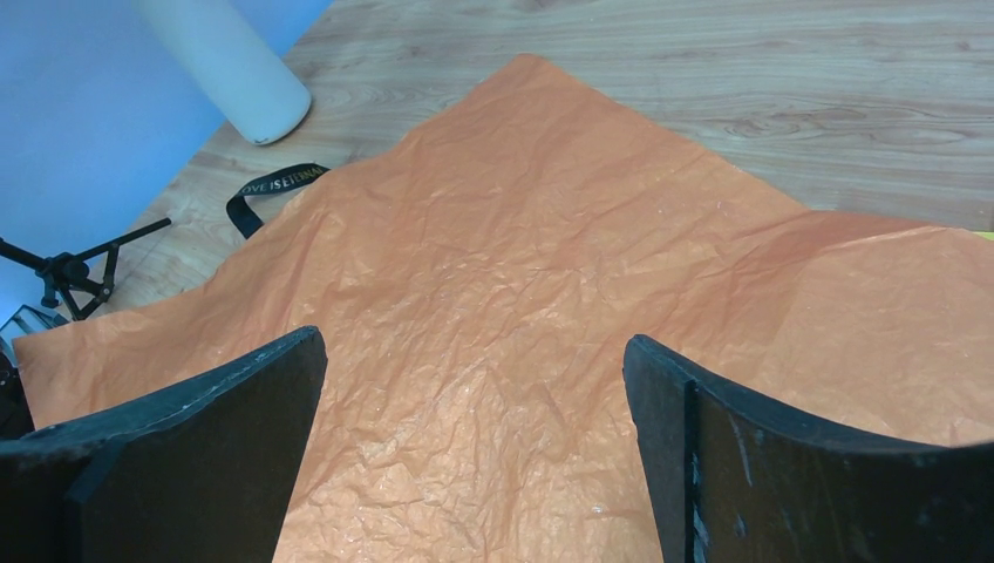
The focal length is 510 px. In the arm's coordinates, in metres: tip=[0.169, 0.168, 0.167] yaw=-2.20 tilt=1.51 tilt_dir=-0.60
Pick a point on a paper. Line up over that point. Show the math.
Paper: at (550, 231)
Spot straight below the gripper: (588, 469)
Offset right in the image: about -0.012 m
Offset up in the image: about 0.172 m
Image right, in the arm's axes = (cos(yaw), sin(yaw)) = (cos(-2.20), sin(-2.20)) = (-0.589, -0.808)
Image up, in the arm's axes = (-sin(yaw), cos(yaw)) = (0.808, -0.589)
Move = offset right * image right + offset up * image up = -0.012 * (-0.589, -0.808) + 0.172 * (0.808, -0.589) = (0.146, -0.092) m
Goal = tip + move = (0.169, 0.168) + (0.146, -0.092) = (0.315, 0.076) m
Length of the move = sqrt(0.146^2 + (-0.092)^2) = 0.173 m
Lined up to begin with (within 0.02 m)? 0.173 >= 0.02, so no
